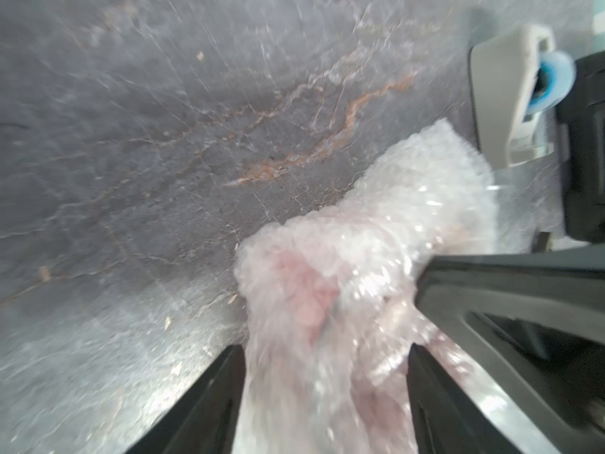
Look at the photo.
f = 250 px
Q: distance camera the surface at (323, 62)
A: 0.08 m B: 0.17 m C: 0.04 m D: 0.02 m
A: B: 0.17 m
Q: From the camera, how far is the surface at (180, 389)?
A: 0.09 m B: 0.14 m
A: B: 0.14 m
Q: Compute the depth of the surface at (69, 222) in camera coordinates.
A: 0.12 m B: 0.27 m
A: A: 0.12 m
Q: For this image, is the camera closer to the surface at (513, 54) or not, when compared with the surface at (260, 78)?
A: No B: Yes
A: A: No
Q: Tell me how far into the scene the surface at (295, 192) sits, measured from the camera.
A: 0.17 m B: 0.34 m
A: A: 0.17 m
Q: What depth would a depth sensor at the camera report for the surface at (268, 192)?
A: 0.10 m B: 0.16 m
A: B: 0.16 m
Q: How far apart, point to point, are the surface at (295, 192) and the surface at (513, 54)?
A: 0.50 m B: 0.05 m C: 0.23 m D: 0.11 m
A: C: 0.23 m
